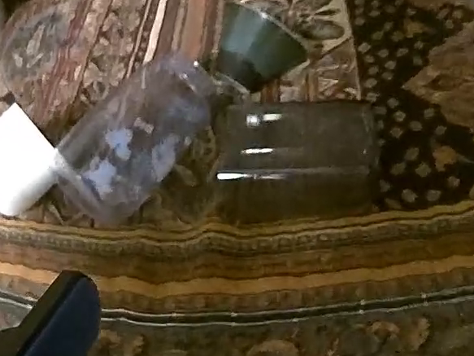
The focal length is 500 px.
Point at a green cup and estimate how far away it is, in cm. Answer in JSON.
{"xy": [257, 50], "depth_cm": 37.3}
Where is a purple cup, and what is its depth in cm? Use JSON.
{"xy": [137, 147], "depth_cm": 31.4}
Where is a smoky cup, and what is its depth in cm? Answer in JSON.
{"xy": [296, 159], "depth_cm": 30.1}
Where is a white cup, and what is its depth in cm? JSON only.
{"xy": [8, 165], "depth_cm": 31.6}
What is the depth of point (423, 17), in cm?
44.3
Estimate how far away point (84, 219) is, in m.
0.340
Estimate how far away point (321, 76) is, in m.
0.406
